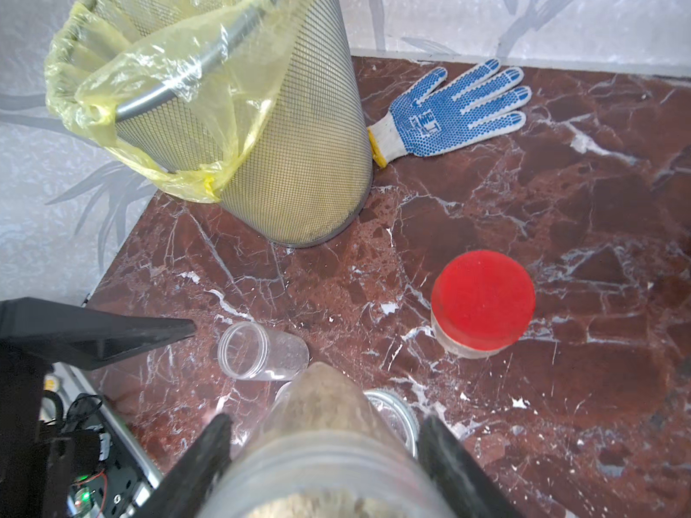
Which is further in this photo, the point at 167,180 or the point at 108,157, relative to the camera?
the point at 108,157

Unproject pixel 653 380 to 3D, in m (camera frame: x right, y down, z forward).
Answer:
(0.278, 0.103, 0.287)

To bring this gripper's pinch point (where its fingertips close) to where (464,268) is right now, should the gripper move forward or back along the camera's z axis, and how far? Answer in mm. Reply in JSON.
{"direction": "forward", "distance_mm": 141}

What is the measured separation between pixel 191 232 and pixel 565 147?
1.891 ft

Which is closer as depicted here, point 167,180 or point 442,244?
point 167,180

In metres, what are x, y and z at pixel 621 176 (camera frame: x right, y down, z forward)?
(0.305, -0.086, 0.349)

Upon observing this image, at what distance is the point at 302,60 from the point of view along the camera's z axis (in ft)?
0.727

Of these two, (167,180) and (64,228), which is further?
(64,228)

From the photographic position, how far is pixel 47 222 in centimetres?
51.9

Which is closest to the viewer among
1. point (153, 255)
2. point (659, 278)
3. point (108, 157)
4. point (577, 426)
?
point (577, 426)

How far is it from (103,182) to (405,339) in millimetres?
665

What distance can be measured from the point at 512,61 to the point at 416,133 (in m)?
0.176

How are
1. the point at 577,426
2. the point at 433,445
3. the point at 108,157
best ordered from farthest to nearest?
the point at 108,157
the point at 577,426
the point at 433,445

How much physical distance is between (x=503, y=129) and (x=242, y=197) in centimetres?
34.7

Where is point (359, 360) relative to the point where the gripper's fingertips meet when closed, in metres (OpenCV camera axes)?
(0.022, 0.066, 0.269)

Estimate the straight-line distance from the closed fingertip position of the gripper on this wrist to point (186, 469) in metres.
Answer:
0.042

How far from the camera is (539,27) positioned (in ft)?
1.366

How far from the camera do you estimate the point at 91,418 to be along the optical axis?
17.29 inches

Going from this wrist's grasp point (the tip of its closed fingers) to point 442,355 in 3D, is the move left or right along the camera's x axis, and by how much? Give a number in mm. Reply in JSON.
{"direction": "right", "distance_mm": 116}

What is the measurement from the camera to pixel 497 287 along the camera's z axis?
22.4 cm

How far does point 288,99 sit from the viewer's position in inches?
9.04

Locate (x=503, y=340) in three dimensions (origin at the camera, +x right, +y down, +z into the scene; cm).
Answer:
(11.3, 5.5, 21.9)

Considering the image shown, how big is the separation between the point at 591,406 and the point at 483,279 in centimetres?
18.3

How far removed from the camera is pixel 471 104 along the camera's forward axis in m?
0.427

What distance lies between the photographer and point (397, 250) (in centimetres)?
39.6

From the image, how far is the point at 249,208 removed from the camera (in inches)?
12.70

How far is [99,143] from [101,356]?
147 mm
